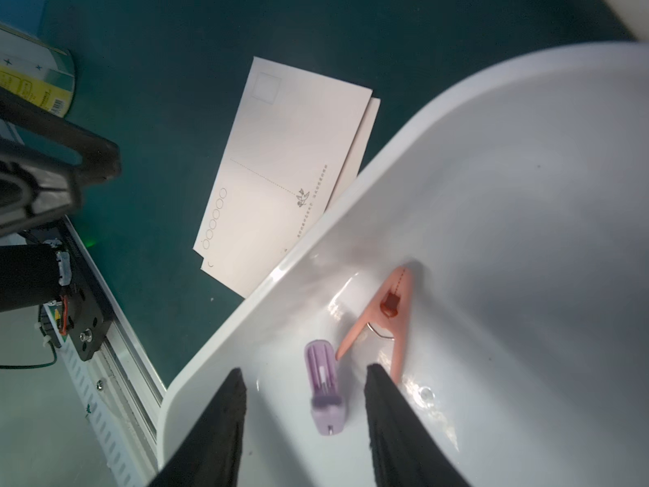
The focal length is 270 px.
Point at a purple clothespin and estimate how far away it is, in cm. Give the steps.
Position in the image: (327, 401)
Edge pixels: (320, 340), (331, 434)
Apparent size = sqrt((331 - 320)**2 + (434 - 340)**2) = 95 px
True size ~ 5.0 cm
Depth = focal length * true size / apparent size = 270 * 5.0 / 95 = 14.2 cm
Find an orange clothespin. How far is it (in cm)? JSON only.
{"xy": [387, 311], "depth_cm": 13.8}
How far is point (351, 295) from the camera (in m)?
0.16
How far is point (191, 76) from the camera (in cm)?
22.4
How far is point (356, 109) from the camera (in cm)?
15.8
